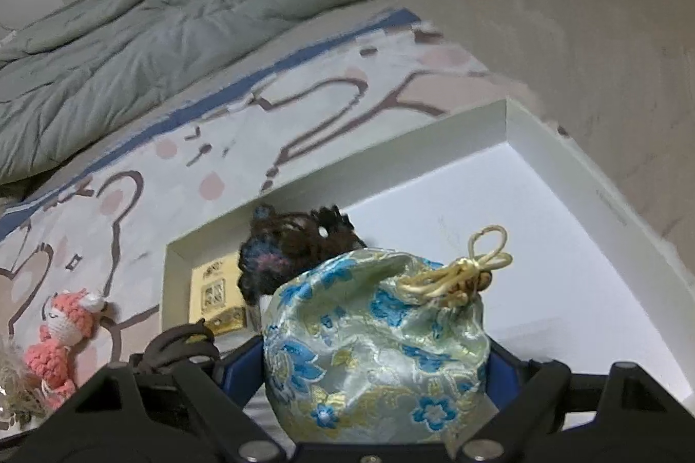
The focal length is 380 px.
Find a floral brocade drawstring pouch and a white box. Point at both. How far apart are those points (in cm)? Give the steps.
Floral brocade drawstring pouch: at (375, 343), depth: about 10.9 cm
White box: at (592, 292), depth: about 22.8 cm
Difference in the image plane: about 14.8 cm
Depth difference = 22.8 - 10.9 = 11.9 cm
Straight-line distance = sqrt(difference in the image plane^2 + depth difference^2) = sqrt(14.8^2 + 11.9^2) = 19.0 cm
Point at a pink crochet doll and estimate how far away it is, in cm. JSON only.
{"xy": [71, 317], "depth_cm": 28.1}
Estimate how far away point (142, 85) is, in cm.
55.4
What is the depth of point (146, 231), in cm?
36.8
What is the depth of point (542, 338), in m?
0.221
